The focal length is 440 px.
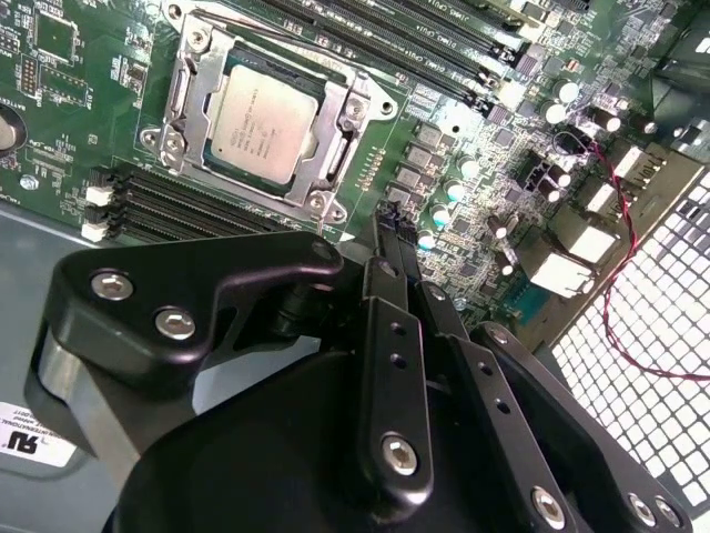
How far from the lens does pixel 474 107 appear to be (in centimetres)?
17.8

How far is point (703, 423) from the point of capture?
0.442 feet

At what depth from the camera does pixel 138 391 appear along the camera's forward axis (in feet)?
0.224

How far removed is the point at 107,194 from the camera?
0.200 m

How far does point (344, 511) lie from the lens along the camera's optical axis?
60 mm

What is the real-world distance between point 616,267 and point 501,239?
0.175 feet

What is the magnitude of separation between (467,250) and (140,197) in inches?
6.51

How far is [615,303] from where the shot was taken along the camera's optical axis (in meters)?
0.183

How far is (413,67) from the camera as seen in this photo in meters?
0.181

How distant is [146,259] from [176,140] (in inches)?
5.32

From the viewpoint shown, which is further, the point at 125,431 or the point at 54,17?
the point at 54,17

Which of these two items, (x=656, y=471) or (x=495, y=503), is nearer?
(x=495, y=503)

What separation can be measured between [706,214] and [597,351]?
6.5 centimetres

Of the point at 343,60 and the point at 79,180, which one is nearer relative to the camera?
the point at 343,60

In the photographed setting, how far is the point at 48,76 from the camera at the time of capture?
0.624 feet

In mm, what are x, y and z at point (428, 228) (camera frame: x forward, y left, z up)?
(220, -38, 18)

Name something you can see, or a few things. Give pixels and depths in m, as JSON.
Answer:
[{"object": "green circuit board", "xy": [67, 106], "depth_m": 0.196}, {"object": "silver chip", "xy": [263, 118], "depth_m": 0.189}]

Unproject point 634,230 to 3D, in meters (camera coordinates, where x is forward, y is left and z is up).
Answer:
(0.186, -0.120, 0.014)
